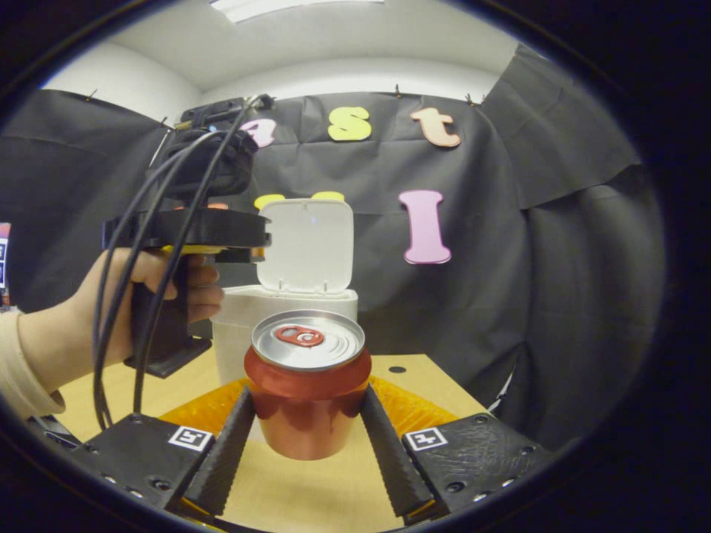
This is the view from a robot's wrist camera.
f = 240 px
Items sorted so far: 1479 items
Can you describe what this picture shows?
A gripper holds a red can above a wooden table, with an open white bin behind it, a hand holding another device on the left, and colourful letters on a black cloth backdrop.
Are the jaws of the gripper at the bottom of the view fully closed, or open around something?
Open around something
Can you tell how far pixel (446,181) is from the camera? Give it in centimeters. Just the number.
82.9
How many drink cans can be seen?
One
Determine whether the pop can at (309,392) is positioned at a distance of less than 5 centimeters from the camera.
No
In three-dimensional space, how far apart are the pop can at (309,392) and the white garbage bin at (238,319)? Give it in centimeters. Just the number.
22.1
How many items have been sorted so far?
1479 items
